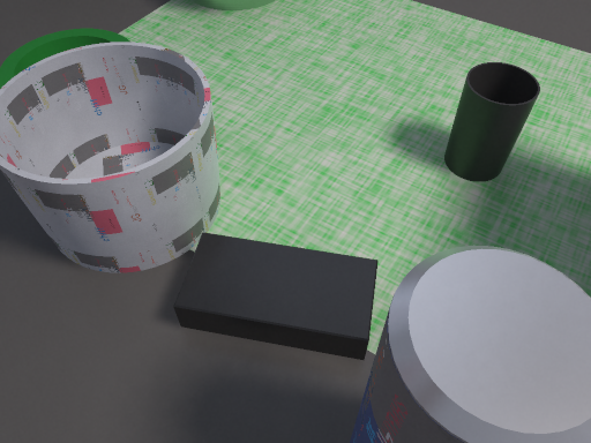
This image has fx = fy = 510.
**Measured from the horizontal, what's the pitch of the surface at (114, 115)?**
87°

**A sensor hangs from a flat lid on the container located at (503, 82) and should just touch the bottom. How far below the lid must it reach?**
5.5 cm

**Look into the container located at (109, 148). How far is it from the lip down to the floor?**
7.1 cm

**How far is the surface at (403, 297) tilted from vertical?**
45°

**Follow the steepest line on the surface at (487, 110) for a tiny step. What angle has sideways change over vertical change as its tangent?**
1°

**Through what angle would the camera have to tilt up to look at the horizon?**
51°

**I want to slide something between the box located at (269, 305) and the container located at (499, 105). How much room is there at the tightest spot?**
10.2 cm

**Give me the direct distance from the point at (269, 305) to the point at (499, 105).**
16.6 cm

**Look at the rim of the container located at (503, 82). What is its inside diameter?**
3.8 cm

